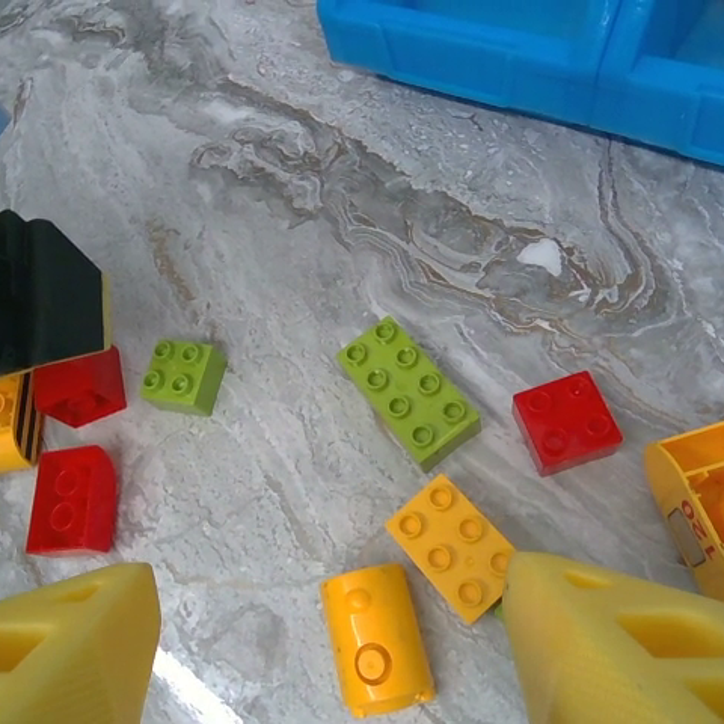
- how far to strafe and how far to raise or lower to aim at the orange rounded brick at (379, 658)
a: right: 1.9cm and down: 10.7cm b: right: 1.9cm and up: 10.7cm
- a
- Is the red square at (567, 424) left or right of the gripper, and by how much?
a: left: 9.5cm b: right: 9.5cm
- b
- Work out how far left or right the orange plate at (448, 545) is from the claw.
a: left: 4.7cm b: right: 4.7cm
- b
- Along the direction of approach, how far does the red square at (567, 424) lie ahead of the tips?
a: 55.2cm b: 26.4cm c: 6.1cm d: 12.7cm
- d
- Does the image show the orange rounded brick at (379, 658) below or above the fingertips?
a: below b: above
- a
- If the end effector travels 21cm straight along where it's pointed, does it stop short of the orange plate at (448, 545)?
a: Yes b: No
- b
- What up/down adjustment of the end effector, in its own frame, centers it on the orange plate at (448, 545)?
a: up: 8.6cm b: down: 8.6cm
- b
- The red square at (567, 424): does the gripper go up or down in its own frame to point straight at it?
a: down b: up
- a
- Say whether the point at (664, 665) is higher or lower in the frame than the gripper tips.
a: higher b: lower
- b
